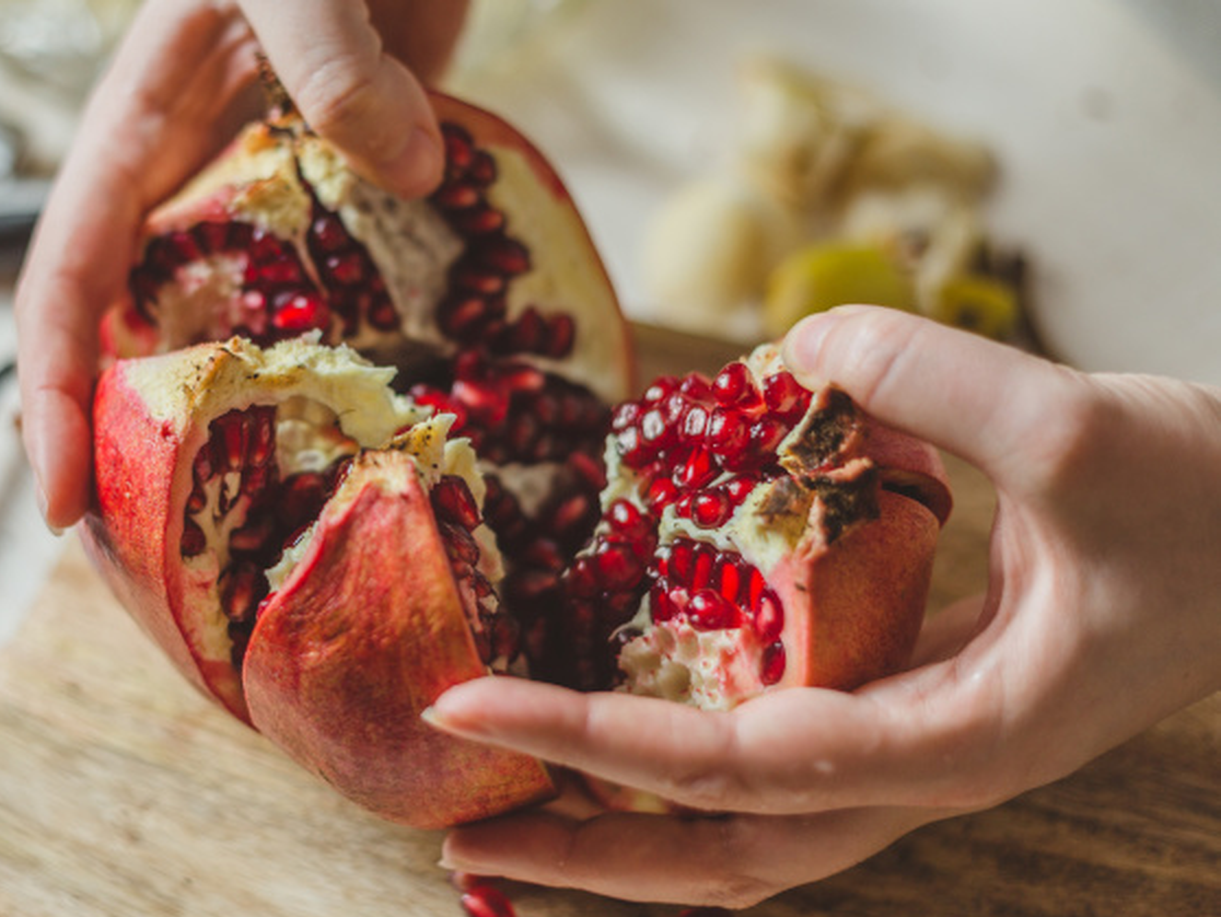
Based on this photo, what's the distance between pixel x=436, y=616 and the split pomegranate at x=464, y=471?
approximately 3.4 centimetres
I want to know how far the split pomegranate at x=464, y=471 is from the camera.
approximately 29.3 centimetres
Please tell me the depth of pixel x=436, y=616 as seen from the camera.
approximately 26.6 centimetres
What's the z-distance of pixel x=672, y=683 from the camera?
approximately 29.3 centimetres
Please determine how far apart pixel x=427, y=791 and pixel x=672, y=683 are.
approximately 4.0 centimetres
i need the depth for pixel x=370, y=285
approximately 32.7 centimetres
